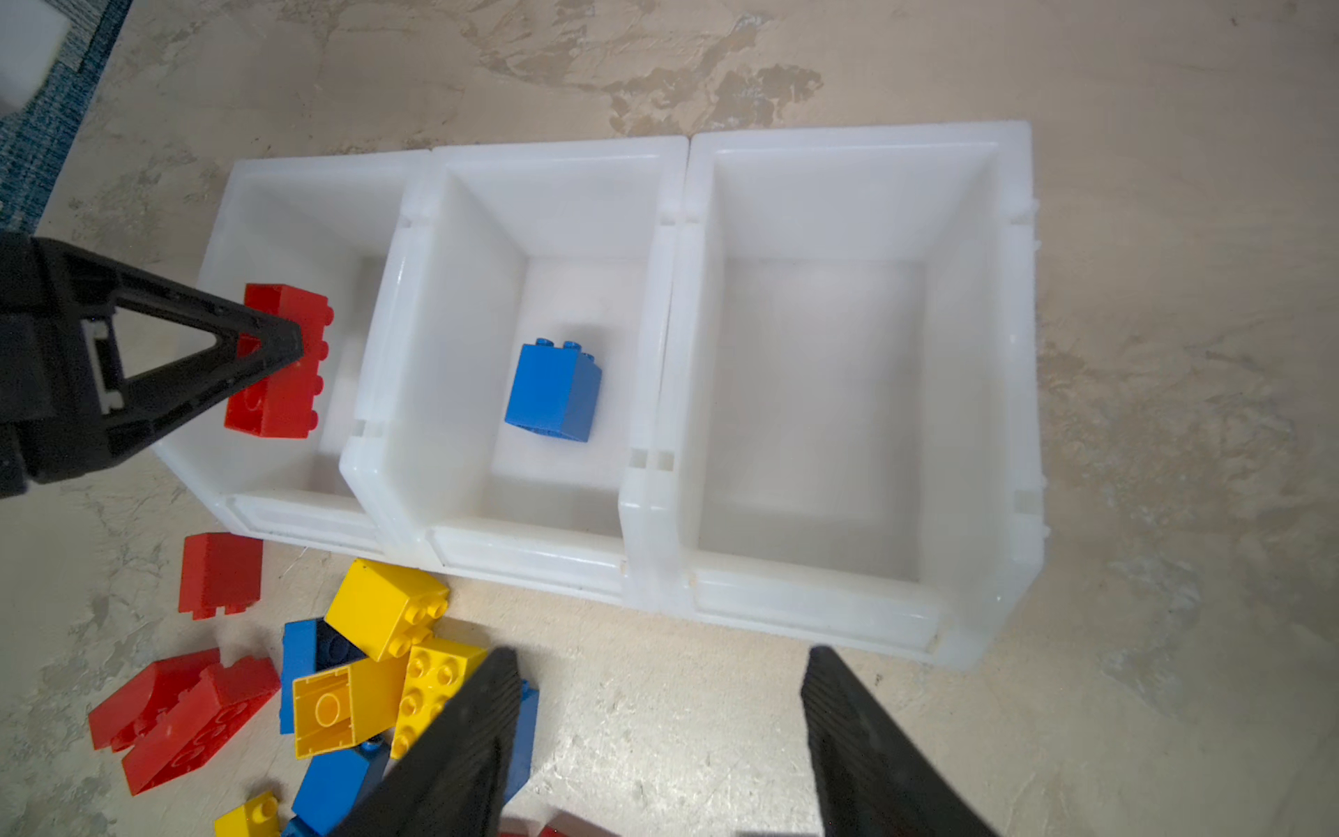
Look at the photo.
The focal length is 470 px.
Q: Check whether the width of the blue block at pixel (555, 388) is under 30 millimeters. Reply YES or NO.
A: NO
Q: Give an estimate of the distance between the blue block at pixel (555, 388) and the red lego at pixel (230, 692).
A: approximately 229 millimeters
Q: Tell me the distance between the camera and the yellow lego at pixel (388, 605).
A: approximately 230 millimeters
